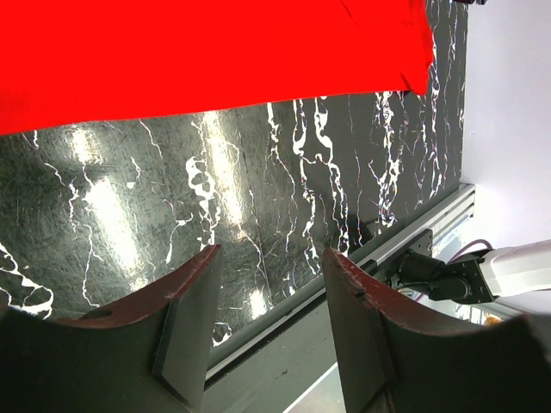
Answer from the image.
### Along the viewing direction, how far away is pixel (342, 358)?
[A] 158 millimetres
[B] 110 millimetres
[B]

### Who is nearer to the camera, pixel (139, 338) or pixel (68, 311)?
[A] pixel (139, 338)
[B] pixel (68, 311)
[A]

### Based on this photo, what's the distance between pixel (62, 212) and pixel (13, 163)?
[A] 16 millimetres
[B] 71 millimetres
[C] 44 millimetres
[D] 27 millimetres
[C]

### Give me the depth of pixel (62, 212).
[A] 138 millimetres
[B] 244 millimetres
[B]

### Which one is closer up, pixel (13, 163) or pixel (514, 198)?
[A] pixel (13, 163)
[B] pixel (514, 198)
[A]

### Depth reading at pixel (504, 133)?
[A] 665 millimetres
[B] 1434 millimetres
[A]

